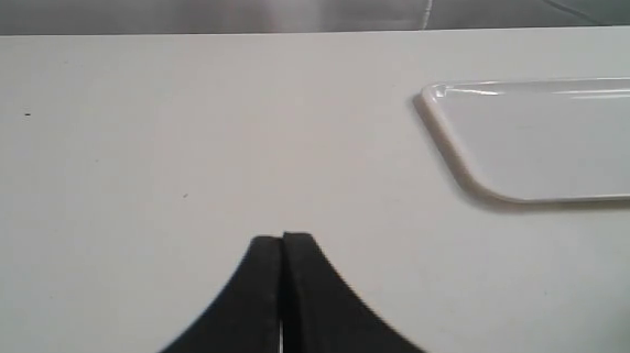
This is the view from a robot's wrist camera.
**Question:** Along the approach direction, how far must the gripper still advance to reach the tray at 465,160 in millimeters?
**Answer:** about 306 mm

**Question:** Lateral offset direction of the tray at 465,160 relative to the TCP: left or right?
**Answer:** right

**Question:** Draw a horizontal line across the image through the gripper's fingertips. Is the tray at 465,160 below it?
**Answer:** no

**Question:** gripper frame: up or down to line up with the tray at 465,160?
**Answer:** down

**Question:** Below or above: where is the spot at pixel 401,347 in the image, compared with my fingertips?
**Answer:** below

